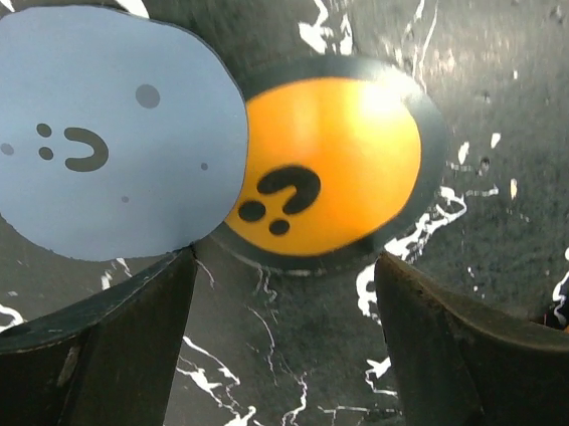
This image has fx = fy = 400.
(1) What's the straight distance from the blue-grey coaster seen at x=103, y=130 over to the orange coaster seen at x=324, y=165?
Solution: It comes to 7.1 centimeters.
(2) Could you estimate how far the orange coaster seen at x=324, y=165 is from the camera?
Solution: Somewhere near 13.5 centimeters.
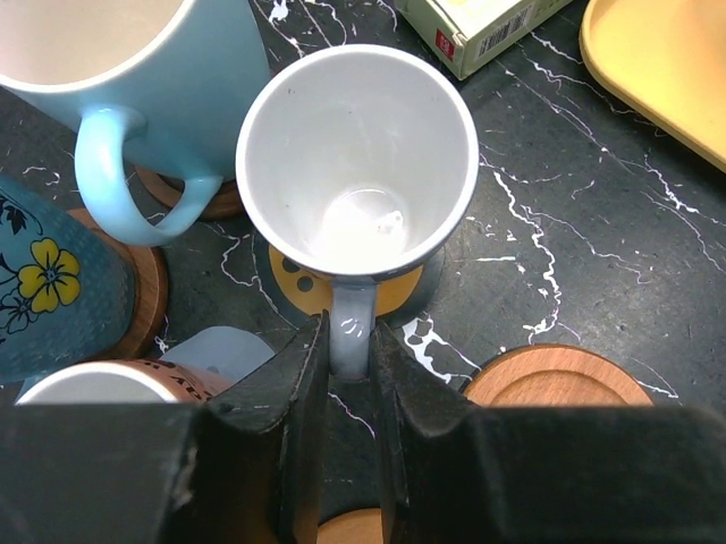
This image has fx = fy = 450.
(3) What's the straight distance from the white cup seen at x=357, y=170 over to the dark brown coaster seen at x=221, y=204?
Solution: It comes to 9.0 centimeters.
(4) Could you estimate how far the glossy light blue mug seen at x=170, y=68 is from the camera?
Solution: Somewhere near 12.4 centimeters.
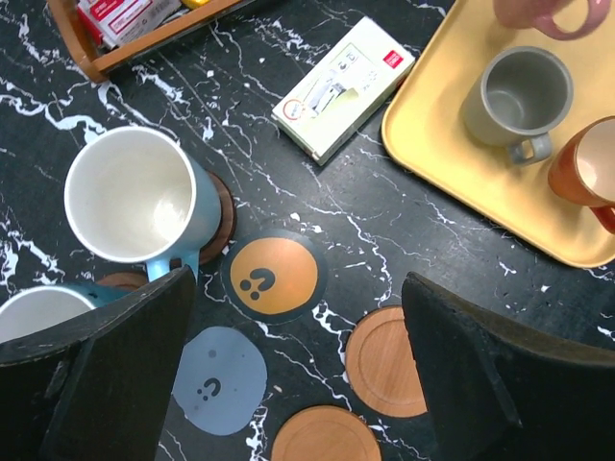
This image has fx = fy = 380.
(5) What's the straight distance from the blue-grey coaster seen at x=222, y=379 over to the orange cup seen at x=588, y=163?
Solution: It comes to 32.6 centimeters.
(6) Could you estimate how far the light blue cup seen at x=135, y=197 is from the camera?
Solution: Somewhere near 28.8 centimeters.
